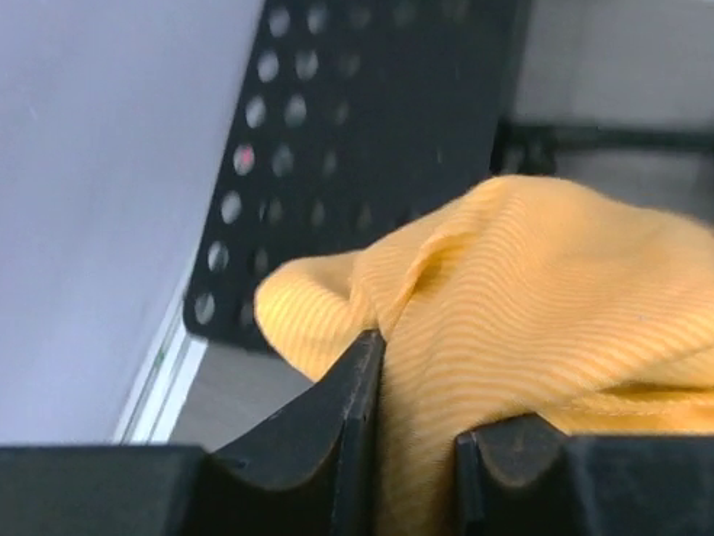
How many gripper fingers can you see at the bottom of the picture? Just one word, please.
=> Two
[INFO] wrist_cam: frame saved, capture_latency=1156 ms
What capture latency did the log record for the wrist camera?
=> The log recorded a capture latency of 1156 ms.
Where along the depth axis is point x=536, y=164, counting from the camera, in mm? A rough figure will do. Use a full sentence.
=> The camera is separated from point x=536, y=164 by 444 millimetres.
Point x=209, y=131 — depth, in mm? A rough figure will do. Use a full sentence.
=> The camera sees point x=209, y=131 at a depth of 571 millimetres.
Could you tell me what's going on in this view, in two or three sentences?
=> A dark gripper is holding a yellow-orange cloth with fine ridges, which bunches up between its jaws and drapes off to the right. Behind it is a black panel with rows of round holes, above a grey surface. A smooth, pale bluish-grey area fills the left side, and the background is rather blurry.
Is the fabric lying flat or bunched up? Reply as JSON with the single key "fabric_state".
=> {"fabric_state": "bunched up"}
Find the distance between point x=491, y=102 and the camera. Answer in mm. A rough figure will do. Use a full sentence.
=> The z-distance from the camera to point x=491, y=102 is 424 millimetres.
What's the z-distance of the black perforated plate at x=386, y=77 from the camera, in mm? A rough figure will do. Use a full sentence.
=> The range from the camera to the black perforated plate at x=386, y=77 is 474 millimetres.
